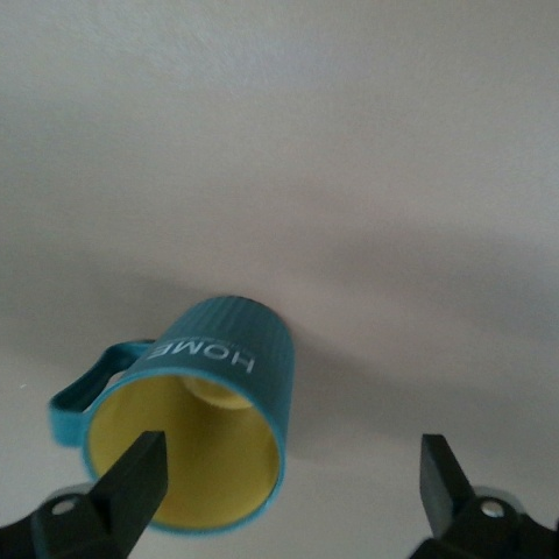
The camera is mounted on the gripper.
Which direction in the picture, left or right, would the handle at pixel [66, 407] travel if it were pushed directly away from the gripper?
left

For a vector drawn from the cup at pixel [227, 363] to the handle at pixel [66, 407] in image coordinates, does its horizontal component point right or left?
left

